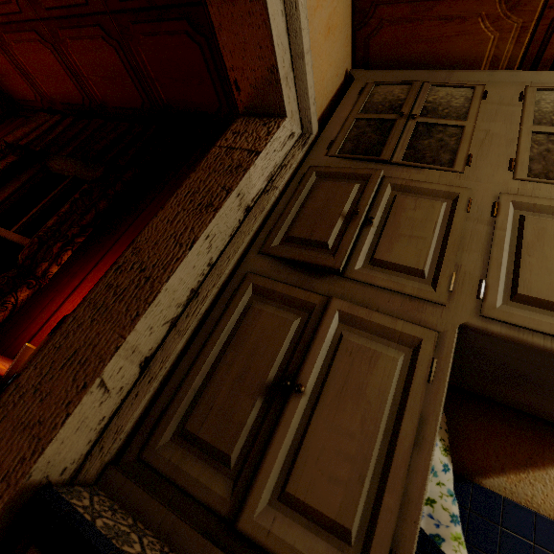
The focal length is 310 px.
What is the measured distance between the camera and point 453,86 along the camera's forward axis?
54.7 inches

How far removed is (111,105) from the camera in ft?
9.44

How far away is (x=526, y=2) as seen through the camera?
121 centimetres

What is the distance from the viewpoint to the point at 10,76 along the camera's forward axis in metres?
3.20

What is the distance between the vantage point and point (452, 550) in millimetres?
749

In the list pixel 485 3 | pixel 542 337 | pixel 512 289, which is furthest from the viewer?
pixel 485 3

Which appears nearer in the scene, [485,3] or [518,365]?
[518,365]

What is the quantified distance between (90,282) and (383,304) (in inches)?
68.8

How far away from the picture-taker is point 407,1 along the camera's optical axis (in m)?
1.36

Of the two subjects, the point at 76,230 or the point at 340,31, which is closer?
the point at 340,31

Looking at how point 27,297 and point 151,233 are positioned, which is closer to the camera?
point 151,233

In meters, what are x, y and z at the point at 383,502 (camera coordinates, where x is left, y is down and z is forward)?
(-0.22, 0.46, 0.65)

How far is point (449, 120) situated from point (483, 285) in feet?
2.63

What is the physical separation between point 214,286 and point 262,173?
1.54 ft

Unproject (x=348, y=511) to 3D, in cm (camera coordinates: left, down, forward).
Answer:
(-15, 48, 65)

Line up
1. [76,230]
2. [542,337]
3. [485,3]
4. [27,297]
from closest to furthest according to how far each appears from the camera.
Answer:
1. [542,337]
2. [485,3]
3. [27,297]
4. [76,230]

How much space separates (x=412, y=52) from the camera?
1.51 metres

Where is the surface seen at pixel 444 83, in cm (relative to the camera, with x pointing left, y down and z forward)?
(-78, -90, 140)

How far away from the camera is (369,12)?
1.45 m

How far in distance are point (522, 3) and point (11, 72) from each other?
439 centimetres

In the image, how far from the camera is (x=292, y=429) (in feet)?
2.47

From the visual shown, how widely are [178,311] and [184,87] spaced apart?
6.98 ft

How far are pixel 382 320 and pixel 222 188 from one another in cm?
67
